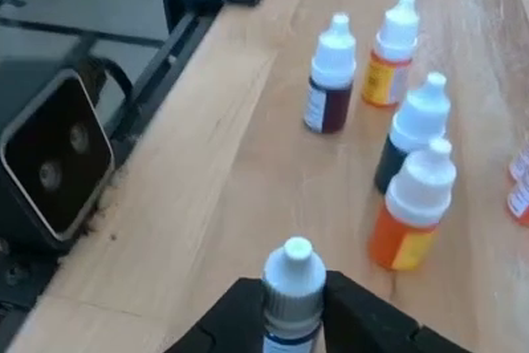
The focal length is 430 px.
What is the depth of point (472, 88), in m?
0.212
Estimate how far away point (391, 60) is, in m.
0.184
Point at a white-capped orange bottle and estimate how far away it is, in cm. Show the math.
Location: (416, 199)
Edge pixels: (386, 193), (443, 213)
Apparent size = √((443 − 386)² + (213 − 193)²) = 60 px
True size ≈ 1.7 cm
Distance = focal length × true size / apparent size = 430 × 1.7 / 60 = 12.2 cm
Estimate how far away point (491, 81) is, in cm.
21.5
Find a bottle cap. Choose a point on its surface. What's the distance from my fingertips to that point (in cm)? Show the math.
Where the fingertips would meet: at (291, 287), depth ≈ 10.9 cm
Bottle cap: at (334, 59), depth ≈ 16.5 cm
Forward = object depth − fingertip depth = 16.5 − 10.9 = 5.6 cm
Right of the fingertips ≈ 2.2 cm
Down from the fingertips ≈ -7.8 cm
Total distance = √(forward² + right² + down²) = √(5.6² + 2.2² + (-7.8)²) = 9.9 cm
